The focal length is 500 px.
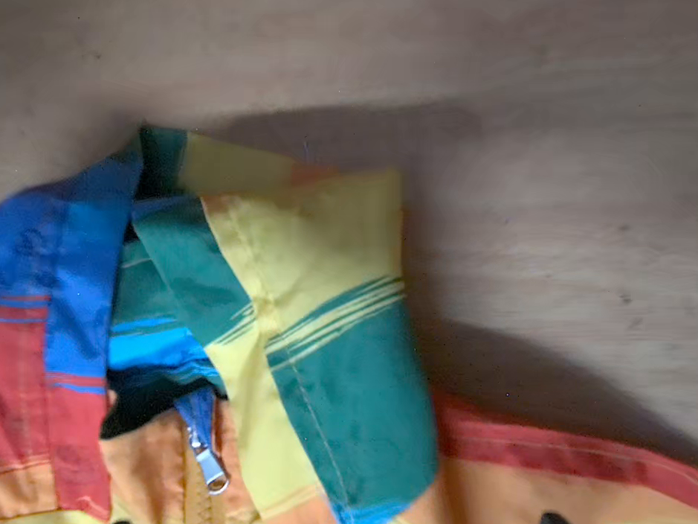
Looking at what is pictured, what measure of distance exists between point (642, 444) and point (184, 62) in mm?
242

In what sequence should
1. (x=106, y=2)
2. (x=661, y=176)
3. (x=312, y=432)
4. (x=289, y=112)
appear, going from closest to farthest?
(x=312, y=432), (x=661, y=176), (x=289, y=112), (x=106, y=2)

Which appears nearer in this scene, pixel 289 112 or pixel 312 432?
pixel 312 432

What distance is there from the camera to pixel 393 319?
0.159 metres

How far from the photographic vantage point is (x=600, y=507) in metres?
0.166

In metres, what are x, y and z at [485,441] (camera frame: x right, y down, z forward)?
(0.044, 0.054, 0.165)

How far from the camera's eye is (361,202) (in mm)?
167

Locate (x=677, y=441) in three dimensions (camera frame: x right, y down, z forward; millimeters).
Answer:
(108, 55, 173)

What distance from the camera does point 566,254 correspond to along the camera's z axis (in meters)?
0.185

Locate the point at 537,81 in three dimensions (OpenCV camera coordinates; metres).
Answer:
(0.070, -0.063, 0.192)

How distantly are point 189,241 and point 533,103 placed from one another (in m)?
0.135

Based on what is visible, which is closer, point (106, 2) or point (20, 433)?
point (20, 433)

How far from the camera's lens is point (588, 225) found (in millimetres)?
184

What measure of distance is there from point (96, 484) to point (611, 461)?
0.580 feet

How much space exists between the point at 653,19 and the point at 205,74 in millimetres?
183

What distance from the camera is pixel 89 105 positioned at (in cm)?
25.6

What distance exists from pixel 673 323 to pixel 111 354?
0.195 metres

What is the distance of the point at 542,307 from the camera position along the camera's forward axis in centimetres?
18.6

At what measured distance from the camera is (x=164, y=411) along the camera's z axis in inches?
7.28

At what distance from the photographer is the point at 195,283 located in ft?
0.547

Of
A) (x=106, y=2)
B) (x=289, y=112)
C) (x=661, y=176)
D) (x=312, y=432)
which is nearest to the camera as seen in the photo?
(x=312, y=432)

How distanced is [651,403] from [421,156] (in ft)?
0.375
